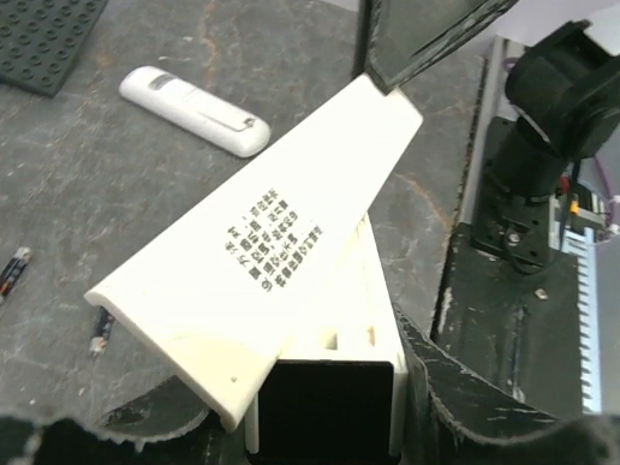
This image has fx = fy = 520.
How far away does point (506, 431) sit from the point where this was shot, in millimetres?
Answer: 61 mm.
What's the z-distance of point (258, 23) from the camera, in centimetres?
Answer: 61.8 cm.
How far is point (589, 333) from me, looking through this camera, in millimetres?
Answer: 400 mm.
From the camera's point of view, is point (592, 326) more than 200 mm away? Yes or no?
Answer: Yes.
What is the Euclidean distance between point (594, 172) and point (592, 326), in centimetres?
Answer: 21.0 cm.
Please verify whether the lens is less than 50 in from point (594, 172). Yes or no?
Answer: Yes.
